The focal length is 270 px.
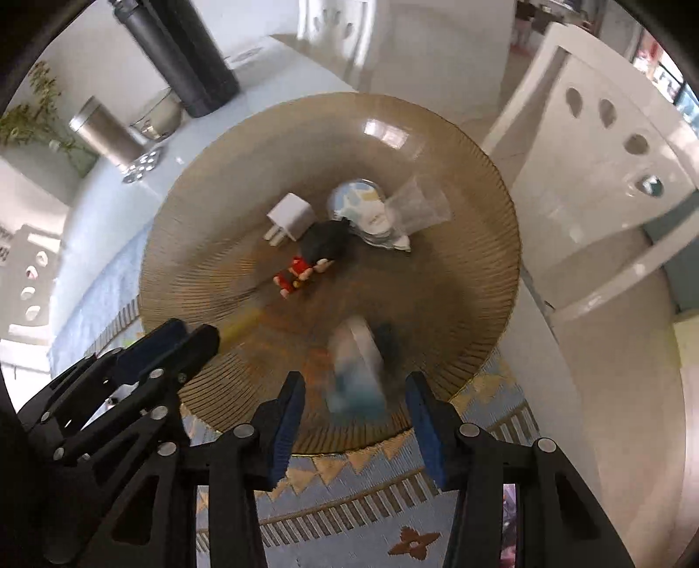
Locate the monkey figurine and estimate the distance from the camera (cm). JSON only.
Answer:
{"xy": [301, 268], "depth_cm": 19.4}

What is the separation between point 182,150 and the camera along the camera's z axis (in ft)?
1.016

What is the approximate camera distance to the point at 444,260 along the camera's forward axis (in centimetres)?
19.0

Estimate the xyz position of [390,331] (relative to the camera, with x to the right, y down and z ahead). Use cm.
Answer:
(2.7, 1.6, 19.2)

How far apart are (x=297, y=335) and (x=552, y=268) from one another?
0.503 m

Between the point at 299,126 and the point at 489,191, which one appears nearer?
the point at 489,191

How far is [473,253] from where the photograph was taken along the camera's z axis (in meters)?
0.158

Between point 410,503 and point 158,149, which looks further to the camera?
point 158,149

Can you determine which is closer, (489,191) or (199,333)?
(199,333)

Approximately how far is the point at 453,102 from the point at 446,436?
1505mm

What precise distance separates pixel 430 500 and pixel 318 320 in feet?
0.545

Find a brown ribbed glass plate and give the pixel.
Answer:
(459,306)

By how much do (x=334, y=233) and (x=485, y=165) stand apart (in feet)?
0.383

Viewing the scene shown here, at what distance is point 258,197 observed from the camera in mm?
227

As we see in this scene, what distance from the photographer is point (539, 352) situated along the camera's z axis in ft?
0.568

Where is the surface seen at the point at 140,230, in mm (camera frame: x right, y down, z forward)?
(-294, -110, 274)

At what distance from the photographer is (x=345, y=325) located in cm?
20.0

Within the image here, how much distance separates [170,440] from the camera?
0.228 feet

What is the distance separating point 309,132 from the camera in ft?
0.663
